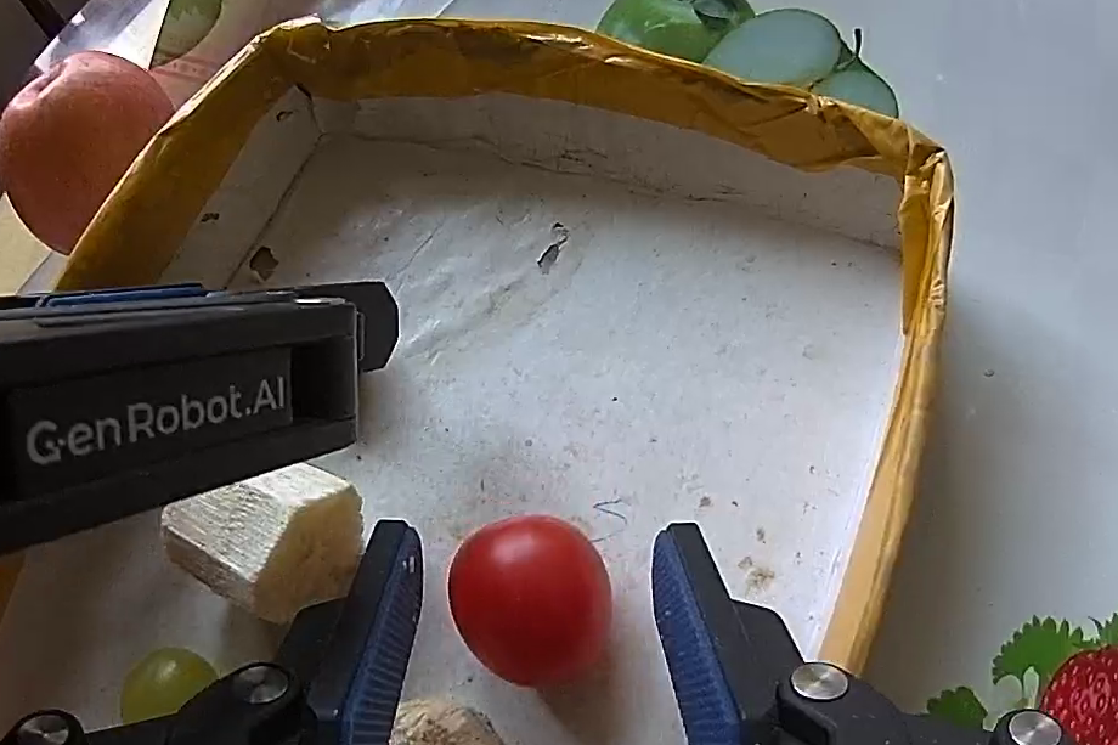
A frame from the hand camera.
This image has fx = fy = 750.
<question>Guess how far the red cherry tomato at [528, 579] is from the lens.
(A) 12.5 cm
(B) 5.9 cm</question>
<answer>(A)</answer>
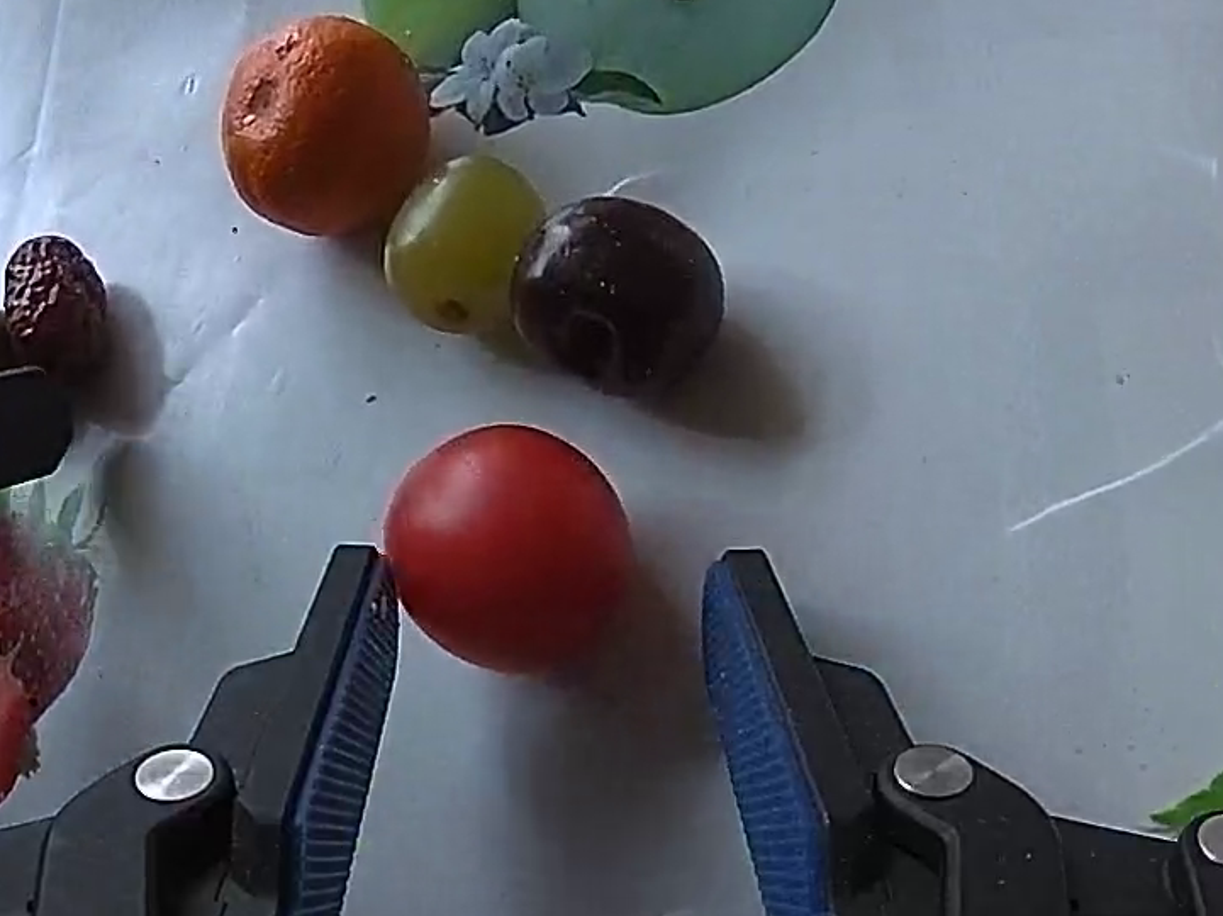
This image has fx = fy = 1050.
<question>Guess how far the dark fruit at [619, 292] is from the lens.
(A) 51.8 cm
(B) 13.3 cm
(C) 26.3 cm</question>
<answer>(B)</answer>
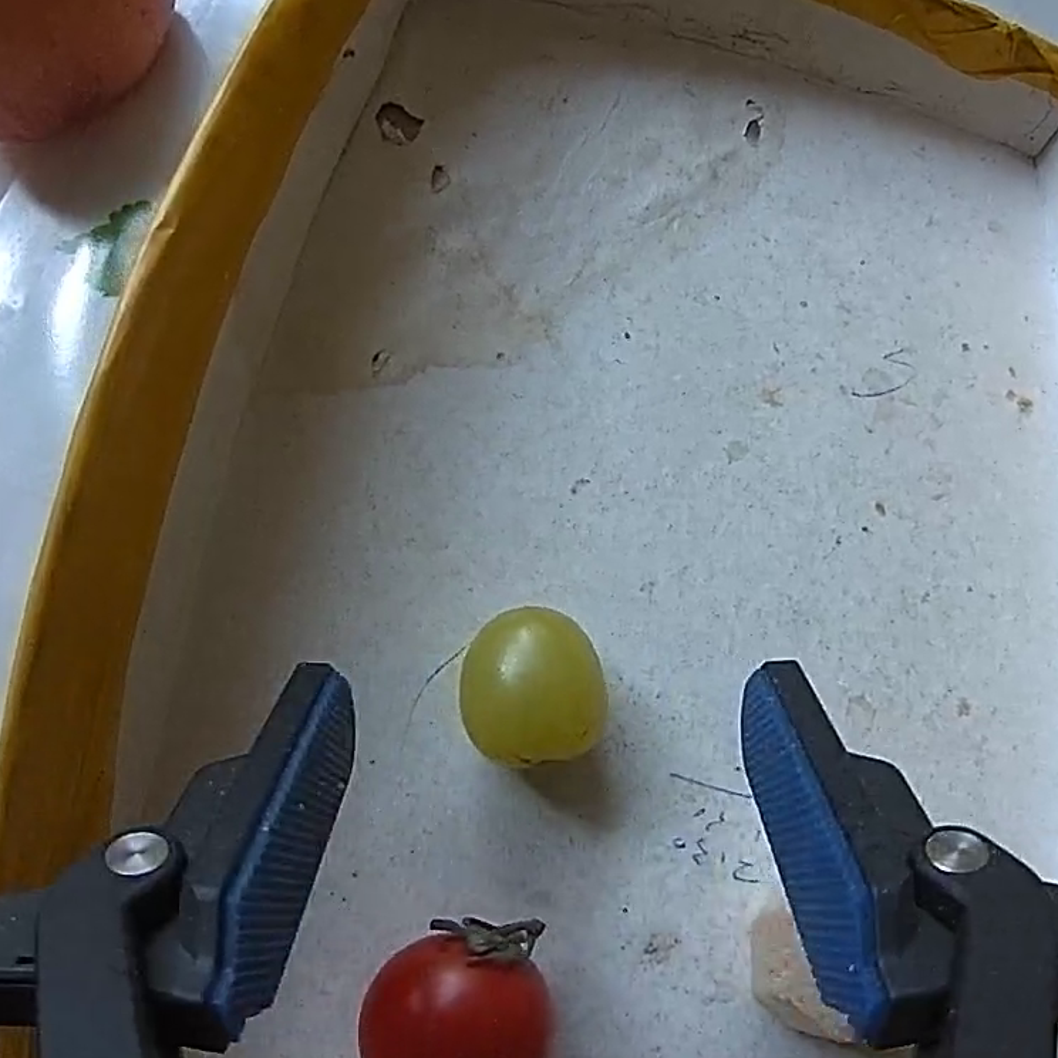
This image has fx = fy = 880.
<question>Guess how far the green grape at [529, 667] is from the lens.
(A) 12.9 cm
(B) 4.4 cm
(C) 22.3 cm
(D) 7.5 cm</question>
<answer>(A)</answer>
